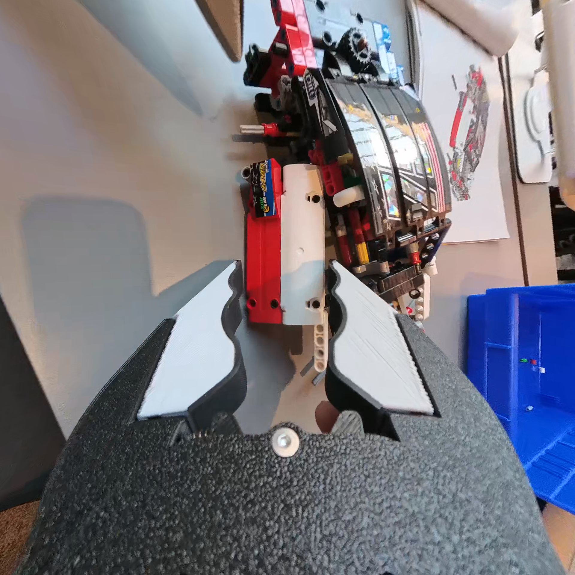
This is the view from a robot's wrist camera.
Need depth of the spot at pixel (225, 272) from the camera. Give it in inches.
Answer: 4.8 inches
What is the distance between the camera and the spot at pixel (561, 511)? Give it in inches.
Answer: 11.8 inches
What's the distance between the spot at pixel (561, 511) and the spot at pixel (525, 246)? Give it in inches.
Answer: 14.6 inches
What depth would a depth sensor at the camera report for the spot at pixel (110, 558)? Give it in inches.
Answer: 1.5 inches
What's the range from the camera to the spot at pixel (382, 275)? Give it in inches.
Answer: 6.1 inches
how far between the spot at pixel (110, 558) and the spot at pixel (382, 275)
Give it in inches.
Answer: 6.1 inches
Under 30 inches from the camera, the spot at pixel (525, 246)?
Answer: Yes
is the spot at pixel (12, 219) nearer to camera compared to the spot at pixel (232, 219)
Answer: Yes
